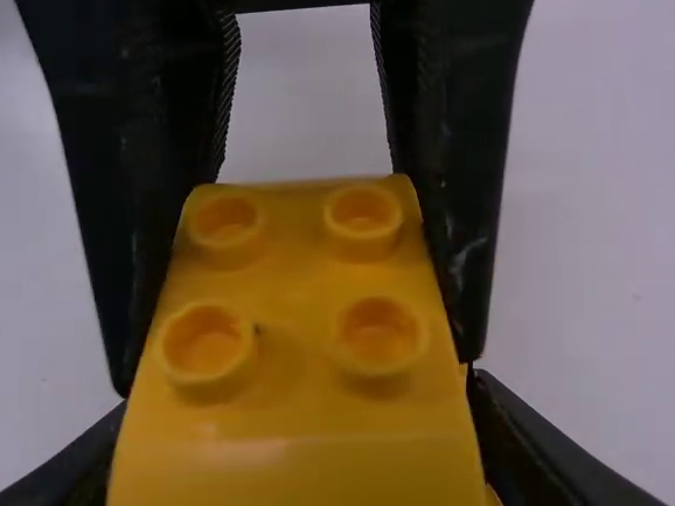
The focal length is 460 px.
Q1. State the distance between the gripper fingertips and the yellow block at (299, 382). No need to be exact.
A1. 0.05 m.

